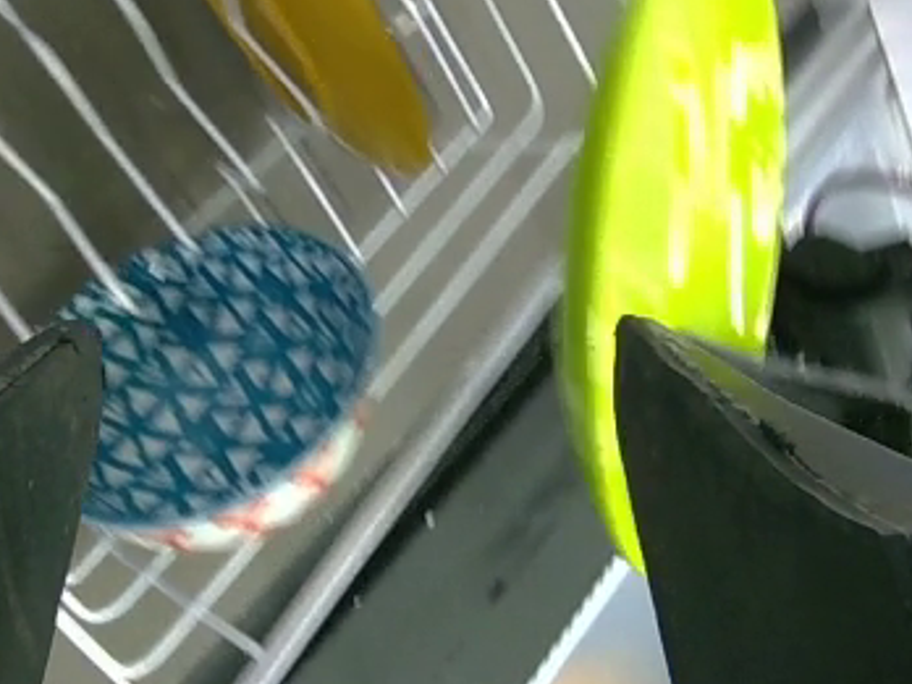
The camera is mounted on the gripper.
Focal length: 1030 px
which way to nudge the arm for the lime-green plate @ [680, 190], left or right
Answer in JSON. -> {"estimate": "right"}
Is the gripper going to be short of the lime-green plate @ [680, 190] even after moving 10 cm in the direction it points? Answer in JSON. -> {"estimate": false}
